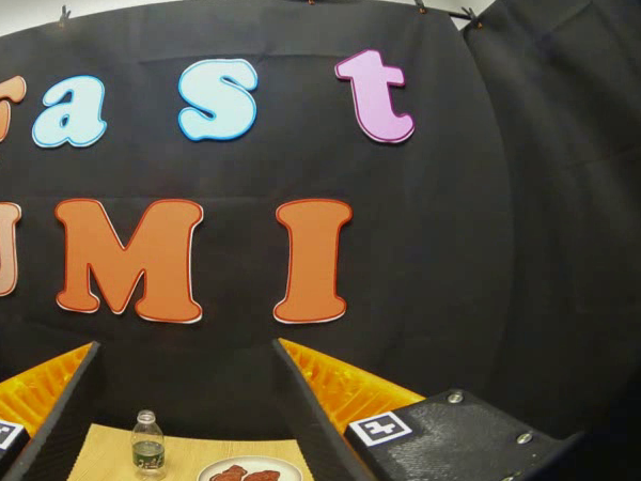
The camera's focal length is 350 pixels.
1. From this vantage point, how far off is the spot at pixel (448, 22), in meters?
0.826 m
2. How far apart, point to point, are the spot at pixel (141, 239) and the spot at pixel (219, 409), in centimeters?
47.0 cm
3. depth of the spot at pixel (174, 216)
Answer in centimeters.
64.6 cm
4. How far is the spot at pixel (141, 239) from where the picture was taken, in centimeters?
63.2 cm
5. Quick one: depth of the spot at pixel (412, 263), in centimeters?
74.3 cm
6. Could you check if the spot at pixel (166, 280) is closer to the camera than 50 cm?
No
